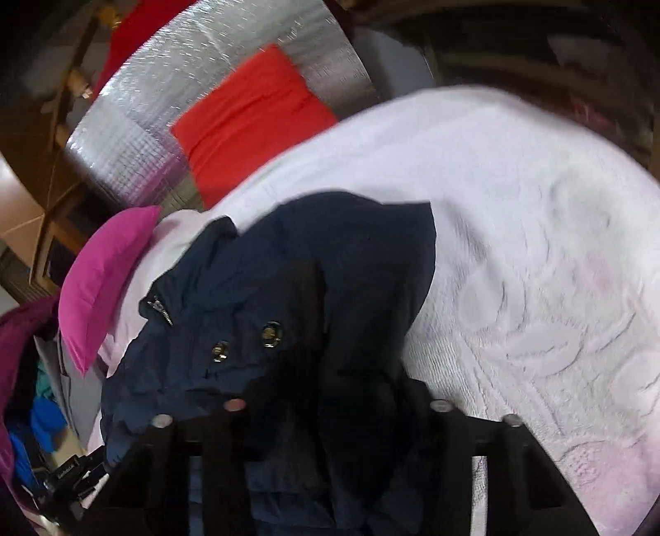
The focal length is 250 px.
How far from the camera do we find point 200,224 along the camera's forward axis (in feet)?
1.52

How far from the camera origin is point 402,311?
0.399ft

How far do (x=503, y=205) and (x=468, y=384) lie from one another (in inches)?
5.37

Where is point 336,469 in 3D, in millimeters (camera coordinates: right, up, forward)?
(1, -70, 82)

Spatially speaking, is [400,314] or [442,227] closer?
[400,314]

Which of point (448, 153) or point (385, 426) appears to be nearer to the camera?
point (385, 426)

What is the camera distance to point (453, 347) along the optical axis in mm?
129

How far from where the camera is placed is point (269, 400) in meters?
0.09

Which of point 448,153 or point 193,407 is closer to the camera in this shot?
point 193,407

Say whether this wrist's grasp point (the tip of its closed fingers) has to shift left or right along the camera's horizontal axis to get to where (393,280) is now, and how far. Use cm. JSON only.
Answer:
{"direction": "right", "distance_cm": 3.0}

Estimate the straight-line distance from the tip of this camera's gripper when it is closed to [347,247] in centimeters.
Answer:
6.5

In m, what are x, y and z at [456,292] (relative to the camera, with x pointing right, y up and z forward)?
(0.076, -0.001, 0.145)

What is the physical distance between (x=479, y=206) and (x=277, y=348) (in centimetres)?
17.5

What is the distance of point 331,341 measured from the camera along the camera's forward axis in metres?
0.12

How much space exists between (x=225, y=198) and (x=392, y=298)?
1.529 feet

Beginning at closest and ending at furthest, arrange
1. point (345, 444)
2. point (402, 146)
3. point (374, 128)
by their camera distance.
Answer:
1. point (345, 444)
2. point (402, 146)
3. point (374, 128)

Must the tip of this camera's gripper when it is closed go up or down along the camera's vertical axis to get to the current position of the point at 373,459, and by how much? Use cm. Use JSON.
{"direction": "down", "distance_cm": 3.1}

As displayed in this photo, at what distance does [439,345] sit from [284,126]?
56.0 cm

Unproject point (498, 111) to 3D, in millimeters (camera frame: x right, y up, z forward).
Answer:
(221, 240, 222)

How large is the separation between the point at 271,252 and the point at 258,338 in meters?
0.09

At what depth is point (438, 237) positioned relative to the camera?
170mm

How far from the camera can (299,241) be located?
17.7 centimetres

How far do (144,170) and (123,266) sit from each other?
50.5cm

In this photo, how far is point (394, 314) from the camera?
119 mm

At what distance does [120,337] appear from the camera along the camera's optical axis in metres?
0.42

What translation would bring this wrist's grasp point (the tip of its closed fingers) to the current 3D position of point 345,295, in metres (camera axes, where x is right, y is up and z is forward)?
(0.005, 0.034, 0.001)

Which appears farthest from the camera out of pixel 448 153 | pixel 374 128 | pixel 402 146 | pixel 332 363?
pixel 374 128
